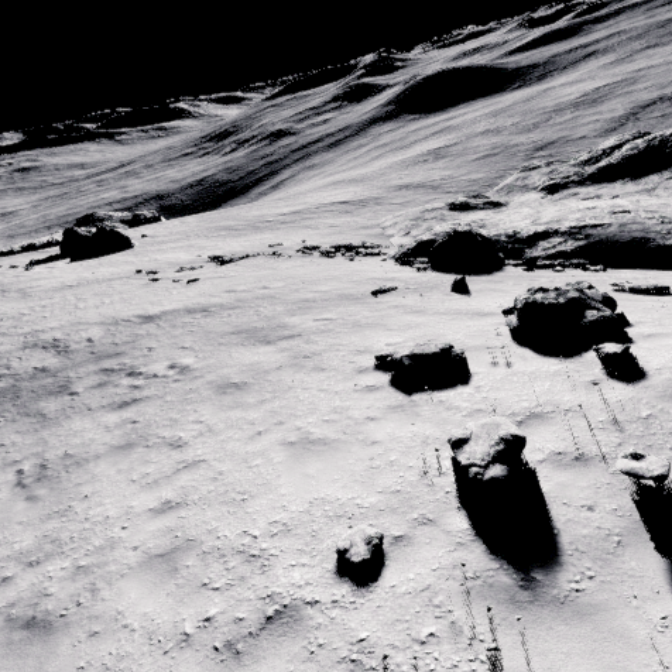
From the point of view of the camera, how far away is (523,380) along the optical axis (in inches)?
302

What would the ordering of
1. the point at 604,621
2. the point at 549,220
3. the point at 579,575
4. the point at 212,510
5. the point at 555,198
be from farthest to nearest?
the point at 555,198
the point at 549,220
the point at 212,510
the point at 579,575
the point at 604,621

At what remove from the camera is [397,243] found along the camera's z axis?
3211cm

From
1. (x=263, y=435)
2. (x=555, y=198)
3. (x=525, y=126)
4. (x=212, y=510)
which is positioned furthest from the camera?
(x=525, y=126)

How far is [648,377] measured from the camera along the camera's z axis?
6656mm

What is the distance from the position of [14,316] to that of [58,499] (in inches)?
663

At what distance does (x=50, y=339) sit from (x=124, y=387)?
7550 mm

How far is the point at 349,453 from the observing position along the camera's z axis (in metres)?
7.08

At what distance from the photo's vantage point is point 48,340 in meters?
17.7

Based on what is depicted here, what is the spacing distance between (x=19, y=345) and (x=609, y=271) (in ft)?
78.5

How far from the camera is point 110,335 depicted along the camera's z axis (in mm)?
16997

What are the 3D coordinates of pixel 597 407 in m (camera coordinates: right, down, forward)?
(3.75, 1.00, 6.32)

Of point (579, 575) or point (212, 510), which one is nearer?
point (579, 575)

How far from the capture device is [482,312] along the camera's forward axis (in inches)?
487

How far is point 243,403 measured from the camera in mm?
10204

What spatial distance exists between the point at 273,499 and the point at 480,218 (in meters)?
30.5

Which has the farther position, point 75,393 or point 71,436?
point 75,393

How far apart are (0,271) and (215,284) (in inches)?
950

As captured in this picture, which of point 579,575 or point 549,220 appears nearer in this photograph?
point 579,575

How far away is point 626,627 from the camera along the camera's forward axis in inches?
146

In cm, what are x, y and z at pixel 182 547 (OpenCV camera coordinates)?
(-200, 275, 620)

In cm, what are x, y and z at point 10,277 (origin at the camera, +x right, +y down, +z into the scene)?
(-2247, -418, 3237)

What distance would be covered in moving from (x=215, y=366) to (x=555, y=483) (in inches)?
371
